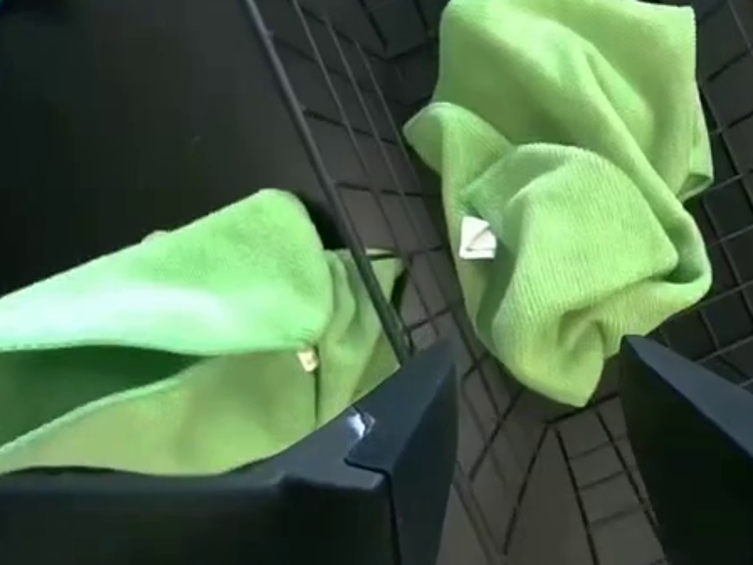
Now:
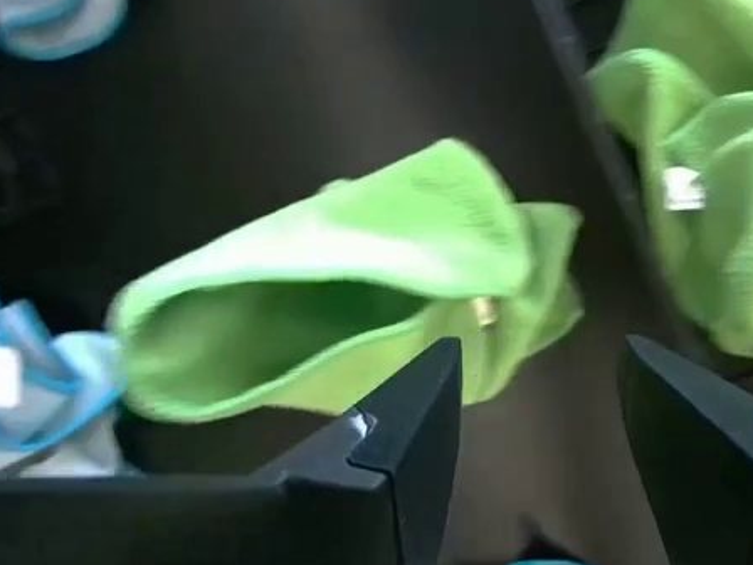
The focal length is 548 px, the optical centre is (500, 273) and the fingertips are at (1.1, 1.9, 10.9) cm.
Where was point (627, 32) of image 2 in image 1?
[439, 85]
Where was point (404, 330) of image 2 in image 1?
[161, 388]
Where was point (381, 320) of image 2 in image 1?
[145, 378]
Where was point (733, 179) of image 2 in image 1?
[511, 229]
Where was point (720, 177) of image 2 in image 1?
[509, 226]
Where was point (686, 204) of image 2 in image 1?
[479, 253]
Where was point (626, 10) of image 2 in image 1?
[440, 64]
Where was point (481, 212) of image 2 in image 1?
[291, 262]
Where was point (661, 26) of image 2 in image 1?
[466, 80]
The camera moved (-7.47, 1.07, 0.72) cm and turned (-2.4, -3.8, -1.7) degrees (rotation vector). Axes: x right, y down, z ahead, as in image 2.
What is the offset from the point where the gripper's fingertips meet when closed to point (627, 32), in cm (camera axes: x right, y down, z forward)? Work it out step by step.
Same point in image 1: (439, 85)
Lens distortion: small
Corrected for the turn = (439, 85) rotated by (2.4, 3.8, 1.7) degrees = (481, 59)
Disparity in x = 481 - 627 = -146 px
Pixels from centre = 481 - 500 = -19 px
Depth = (focal length · move right - pixels from centre · move ahead) / disparity = (548 · (-7.47) - (-19) · 0.72) / (-146) = (-4093.56 - (-13.68)) / (-146) = -4079.88 / (-146) = 27.9 cm
Right of the camera = (x - centre x) · depth / focal length = (627 - 500) · 27.9 / 548 = 6.5 cm
Down from the camera = (y - centre y) · depth / focal length = (32 - 273) · 27.9 / 548 = -12.3 cm
Offset = (right, down, depth) - fingertips = (6.5, -12.3, 27.9) - (1.1, 1.9, 10.9) = (5.4, -14.2, 17.0) cm
Would closing now pinch that exact spot? no
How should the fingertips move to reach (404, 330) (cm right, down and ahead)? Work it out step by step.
Same point in image 1: (161, 388)
Lens distortion: small
Corrected for the turn = (161, 388) rotated by (2.4, 3.8, 1.7) degrees = (209, 351)
Disparity in x = 209 - 404 = -195 px
Pixels from centre = 209 - 500 = -291 px
Depth = (focal length · move right - pixels from centre · move ahead) / disparity = (548 · (-7.47) - (-291) · 0.72) / (-195) = (-4093.56 - (-209.52)) / (-195) = -3884.04 / (-195) = 19.9 cm
Right of the camera = (x - centre x) · depth / focal length = (404 - 500) · 19.9 / 548 = -3.5 cm
Down from the camera = (y - centre y) · depth / focal length = (330 - 273) · 19.9 / 548 = 2.1 cm
Offset = (right, down, depth) - fingertips = (-3.5, 2.1, 19.9) - (1.1, 1.9, 10.9) = (-4.6, 0.2, 9.0) cm
Would closing now pinch that exact spot? no
